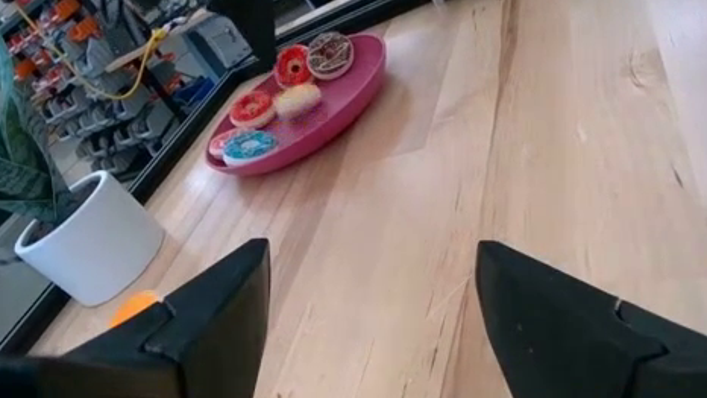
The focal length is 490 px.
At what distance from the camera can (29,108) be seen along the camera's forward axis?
364 millimetres

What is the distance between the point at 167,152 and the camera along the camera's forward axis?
56.7 cm

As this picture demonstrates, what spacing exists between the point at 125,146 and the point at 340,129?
2.94 metres

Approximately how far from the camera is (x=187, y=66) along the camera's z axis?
10.205 feet

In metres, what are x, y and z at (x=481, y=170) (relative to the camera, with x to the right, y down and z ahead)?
(0.072, -0.016, 0.282)

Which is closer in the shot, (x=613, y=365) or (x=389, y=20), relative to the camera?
(x=613, y=365)

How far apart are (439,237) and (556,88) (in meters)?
0.12

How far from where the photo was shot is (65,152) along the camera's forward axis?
3.13m

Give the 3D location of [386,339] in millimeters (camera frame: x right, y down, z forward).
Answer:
(15, 65, 230)

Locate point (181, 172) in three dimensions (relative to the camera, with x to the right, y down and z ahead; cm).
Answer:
(-19.2, -3.0, 53.9)

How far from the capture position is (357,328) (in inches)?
9.59

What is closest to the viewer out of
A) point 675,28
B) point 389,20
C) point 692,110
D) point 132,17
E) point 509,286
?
point 509,286

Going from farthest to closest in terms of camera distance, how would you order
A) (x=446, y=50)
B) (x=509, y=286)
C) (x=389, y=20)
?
(x=389, y=20), (x=446, y=50), (x=509, y=286)

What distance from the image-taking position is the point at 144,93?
2791mm

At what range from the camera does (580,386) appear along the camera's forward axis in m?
0.07

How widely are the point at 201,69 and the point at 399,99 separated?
9.771 ft

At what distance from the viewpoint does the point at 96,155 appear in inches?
119.87

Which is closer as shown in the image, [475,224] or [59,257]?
[475,224]

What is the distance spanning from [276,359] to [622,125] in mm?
213

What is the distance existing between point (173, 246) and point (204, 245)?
4.2 cm

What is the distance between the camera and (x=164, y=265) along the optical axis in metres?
0.40

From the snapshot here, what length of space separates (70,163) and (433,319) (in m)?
3.56

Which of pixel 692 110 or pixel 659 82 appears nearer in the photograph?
pixel 692 110
